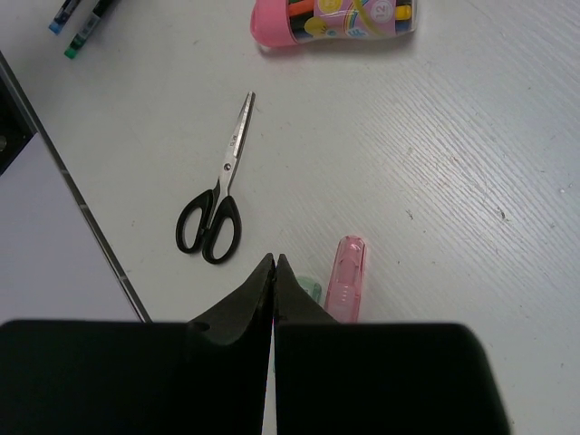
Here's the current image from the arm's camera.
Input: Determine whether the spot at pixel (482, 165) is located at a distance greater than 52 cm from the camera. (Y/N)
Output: N
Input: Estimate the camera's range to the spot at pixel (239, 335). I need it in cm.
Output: about 6.6 cm
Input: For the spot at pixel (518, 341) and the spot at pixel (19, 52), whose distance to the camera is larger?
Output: the spot at pixel (19, 52)
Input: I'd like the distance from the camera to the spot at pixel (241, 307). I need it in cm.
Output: about 9.0 cm
